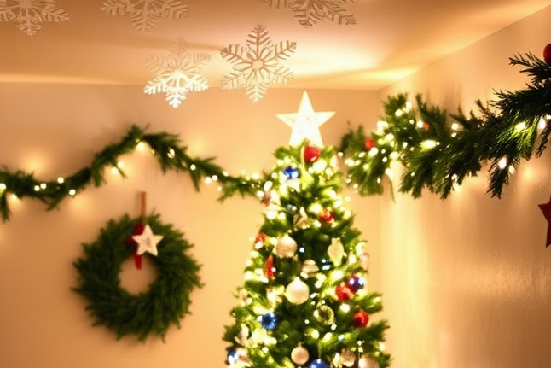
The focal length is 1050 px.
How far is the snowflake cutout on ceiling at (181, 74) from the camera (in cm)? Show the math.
Edges: (179, 42), (178, 107)
Real size ≈ 15.7 cm
Apparent size = √((179 - 178)² + (107 - 42)²) = 65 px
Depth = focal length × real size / apparent size = 1050 × 15.7 / 65 = 253.6 cm
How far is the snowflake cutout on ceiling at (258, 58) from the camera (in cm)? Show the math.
Edges: (258, 24), (258, 101)
Real size ≈ 16.6 cm
Apparent size = 101 - 24 = 77 px
Depth = focal length × real size / apparent size = 1050 × 16.6 / 77 = 226.4 cm
